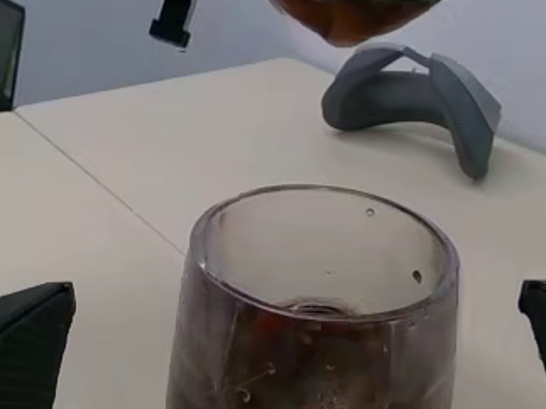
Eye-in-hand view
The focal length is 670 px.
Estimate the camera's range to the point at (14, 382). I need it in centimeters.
7.5 cm.
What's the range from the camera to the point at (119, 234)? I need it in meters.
0.488 m.
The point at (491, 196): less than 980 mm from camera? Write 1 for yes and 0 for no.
1
